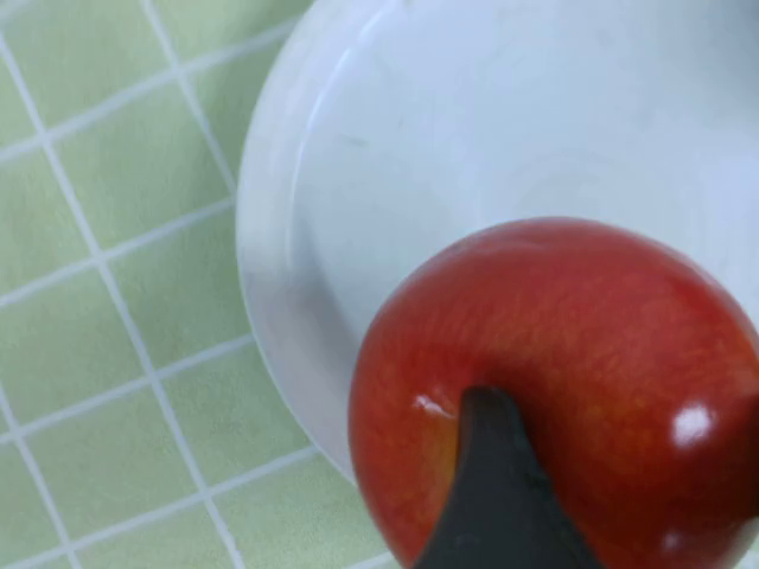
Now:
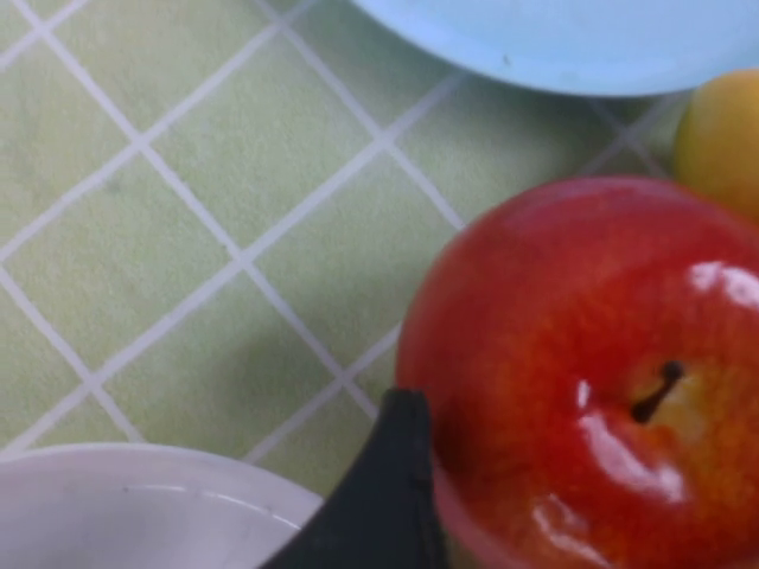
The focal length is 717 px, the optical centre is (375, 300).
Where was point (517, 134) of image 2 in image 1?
out of view
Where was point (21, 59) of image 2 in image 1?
out of view
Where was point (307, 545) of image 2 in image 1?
on the gripper
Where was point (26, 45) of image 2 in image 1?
out of view
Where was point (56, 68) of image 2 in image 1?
out of view
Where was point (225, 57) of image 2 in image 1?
out of view
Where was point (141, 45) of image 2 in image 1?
out of view
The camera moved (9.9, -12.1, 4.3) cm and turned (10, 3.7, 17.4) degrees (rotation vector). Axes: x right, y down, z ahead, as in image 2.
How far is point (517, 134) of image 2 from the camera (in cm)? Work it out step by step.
Match in image 1: out of view, so can't triangulate
Depth by eye ≈ 18.1 cm
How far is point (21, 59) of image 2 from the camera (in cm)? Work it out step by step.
Match in image 1: out of view, so can't triangulate
Depth by eye ≈ 18.4 cm
